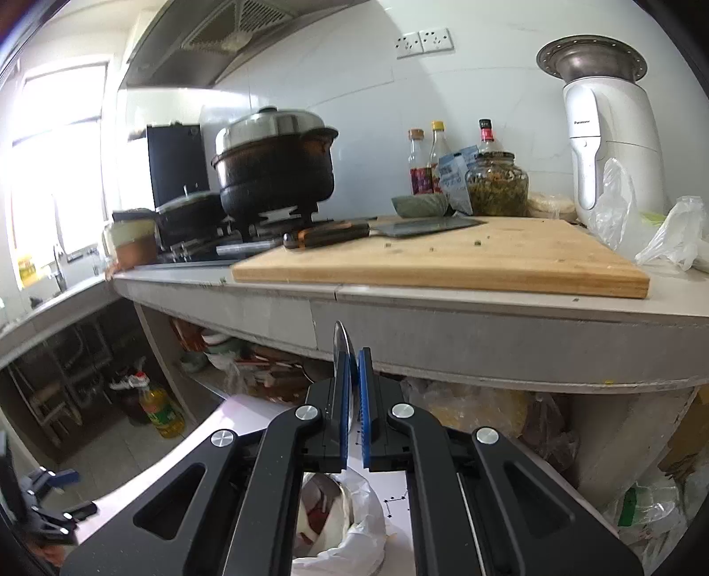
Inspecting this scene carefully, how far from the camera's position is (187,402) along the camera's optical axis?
3.243 ft

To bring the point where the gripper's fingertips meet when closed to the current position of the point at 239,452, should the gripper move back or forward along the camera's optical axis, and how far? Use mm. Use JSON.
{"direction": "back", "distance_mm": 66}

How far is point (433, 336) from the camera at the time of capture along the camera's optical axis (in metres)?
0.207

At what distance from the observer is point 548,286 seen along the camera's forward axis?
162 millimetres

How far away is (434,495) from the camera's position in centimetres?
4.7

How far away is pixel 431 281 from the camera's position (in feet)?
0.678

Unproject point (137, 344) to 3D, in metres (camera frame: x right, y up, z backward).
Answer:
(-1.329, -0.319, -1.289)

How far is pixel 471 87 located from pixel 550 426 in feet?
2.659

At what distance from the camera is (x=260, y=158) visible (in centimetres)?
45.5

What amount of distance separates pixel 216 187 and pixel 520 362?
4.363 ft

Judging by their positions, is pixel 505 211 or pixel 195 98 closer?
pixel 505 211

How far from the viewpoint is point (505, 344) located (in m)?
0.179

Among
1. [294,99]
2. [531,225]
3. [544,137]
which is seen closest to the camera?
[531,225]

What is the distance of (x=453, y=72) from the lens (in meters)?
0.516

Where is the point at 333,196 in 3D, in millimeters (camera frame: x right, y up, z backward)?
(-58, 310, -841)

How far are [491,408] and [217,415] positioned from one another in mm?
523

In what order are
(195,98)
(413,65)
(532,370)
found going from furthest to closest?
1. (195,98)
2. (413,65)
3. (532,370)

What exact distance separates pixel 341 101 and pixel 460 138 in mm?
387

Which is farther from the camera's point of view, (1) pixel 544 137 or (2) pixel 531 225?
(1) pixel 544 137

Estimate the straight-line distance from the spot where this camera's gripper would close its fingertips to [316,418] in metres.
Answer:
0.055

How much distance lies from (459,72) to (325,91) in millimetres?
433

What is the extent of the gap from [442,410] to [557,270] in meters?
0.340

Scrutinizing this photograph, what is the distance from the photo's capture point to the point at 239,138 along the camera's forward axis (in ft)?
1.456

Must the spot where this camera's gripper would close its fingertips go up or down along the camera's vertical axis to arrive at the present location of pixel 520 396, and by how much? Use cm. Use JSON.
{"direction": "down", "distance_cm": 14.4}

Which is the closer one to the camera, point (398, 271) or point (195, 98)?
point (398, 271)

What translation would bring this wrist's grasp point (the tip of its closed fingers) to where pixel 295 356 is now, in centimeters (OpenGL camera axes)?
(-15.0, -13.4, -57.5)

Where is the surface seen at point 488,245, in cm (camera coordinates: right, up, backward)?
(13.6, 4.7, -24.5)
